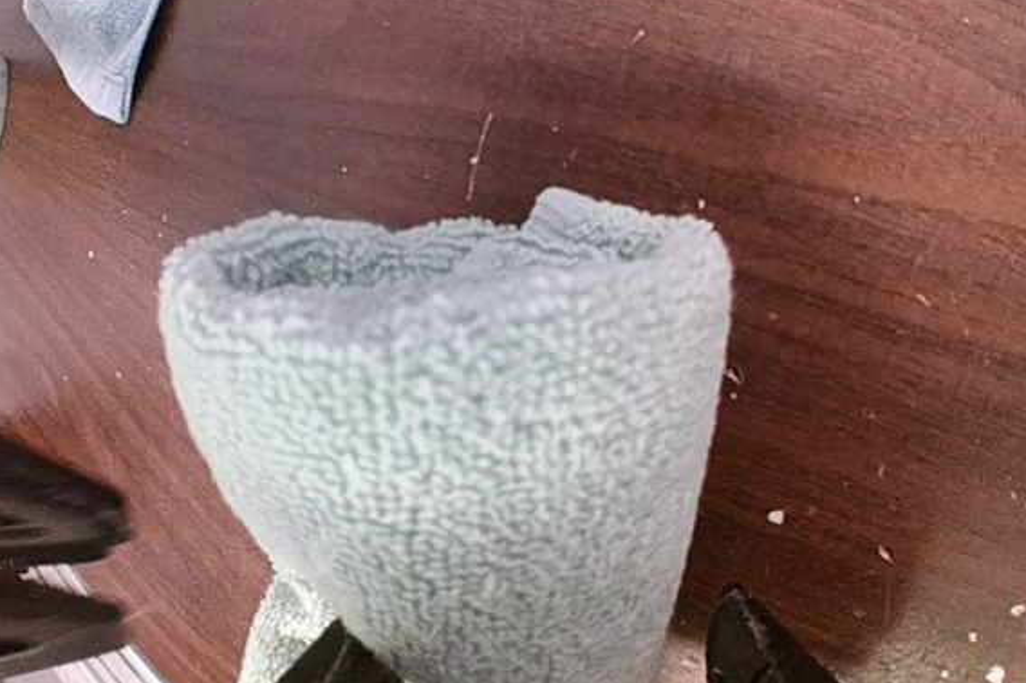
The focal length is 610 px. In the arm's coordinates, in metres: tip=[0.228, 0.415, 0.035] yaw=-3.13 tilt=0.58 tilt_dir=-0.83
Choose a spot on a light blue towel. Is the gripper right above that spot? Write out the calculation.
Light blue towel: pixel (452, 420)
Spot straight below the gripper: (553, 619)
Offset right in the image ≈ 0.011 m, after correcting for the viewing angle (in raw pixels, the point is left of the landing spot)
Offset up in the image ≈ 0.044 m
Image right, in the arm's axes = (cos(yaw), sin(yaw)) = (cos(-3.13), sin(-3.13)) = (-1.000, -0.012)
Image up, in the arm's axes = (-sin(yaw), cos(yaw)) = (0.012, -1.000)
Move = offset right × image right + offset up × image up = 0.011 × (-1.000, -0.012) + 0.044 × (0.012, -1.000) = (-0.010, -0.044) m
Goal = tip + move = (0.228, 0.415) + (-0.010, -0.044) = (0.218, 0.371) m
Distance to move = √((-0.010)² + (-0.044)²) = 0.045 m
Lined up (within 0.02 m)? 0.045 ≥ 0.02, so no
